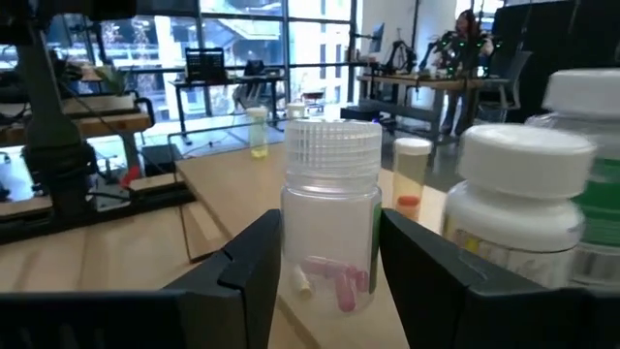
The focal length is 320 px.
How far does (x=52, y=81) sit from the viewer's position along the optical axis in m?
0.46

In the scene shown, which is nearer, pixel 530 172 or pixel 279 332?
pixel 530 172

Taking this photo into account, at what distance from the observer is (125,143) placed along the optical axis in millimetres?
1443

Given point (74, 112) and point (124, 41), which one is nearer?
point (74, 112)

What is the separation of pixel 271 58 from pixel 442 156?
299.7 cm

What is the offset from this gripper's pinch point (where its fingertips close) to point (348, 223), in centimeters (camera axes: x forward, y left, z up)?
(-1.6, -0.1, 0.3)

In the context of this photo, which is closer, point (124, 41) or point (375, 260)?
point (375, 260)

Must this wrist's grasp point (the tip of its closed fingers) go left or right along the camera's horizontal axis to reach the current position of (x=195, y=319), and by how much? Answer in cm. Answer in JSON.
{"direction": "left", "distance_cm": 2.4}

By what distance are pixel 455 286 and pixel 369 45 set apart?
461.8 cm

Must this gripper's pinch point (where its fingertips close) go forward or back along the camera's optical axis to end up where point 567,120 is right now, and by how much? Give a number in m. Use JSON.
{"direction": "forward", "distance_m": 0.038}

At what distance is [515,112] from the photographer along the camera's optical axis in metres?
3.90

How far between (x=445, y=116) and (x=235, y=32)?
3172 millimetres

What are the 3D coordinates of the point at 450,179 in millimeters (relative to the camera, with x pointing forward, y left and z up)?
(2786, -1266, -74)

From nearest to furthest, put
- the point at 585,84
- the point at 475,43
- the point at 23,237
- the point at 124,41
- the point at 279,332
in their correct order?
the point at 585,84, the point at 279,332, the point at 23,237, the point at 475,43, the point at 124,41

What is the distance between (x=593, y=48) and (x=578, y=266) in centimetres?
450.3

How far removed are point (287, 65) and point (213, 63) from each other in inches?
60.83

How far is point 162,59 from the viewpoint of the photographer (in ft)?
13.96

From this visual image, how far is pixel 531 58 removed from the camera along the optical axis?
12.243 feet

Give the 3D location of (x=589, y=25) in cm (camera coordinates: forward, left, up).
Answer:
(333.0, -300.6, 155.5)

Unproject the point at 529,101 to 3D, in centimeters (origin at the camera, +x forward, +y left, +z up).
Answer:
(378.6, -268.8, 85.2)

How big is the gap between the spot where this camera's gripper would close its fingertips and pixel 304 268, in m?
0.02

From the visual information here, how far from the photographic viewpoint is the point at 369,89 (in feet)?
12.81

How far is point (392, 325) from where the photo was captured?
6.05 inches

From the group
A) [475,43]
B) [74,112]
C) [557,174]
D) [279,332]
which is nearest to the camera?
[557,174]

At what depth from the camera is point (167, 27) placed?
13.712 feet

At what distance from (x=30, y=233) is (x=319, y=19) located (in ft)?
17.21

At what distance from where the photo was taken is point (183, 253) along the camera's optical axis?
0.45 meters
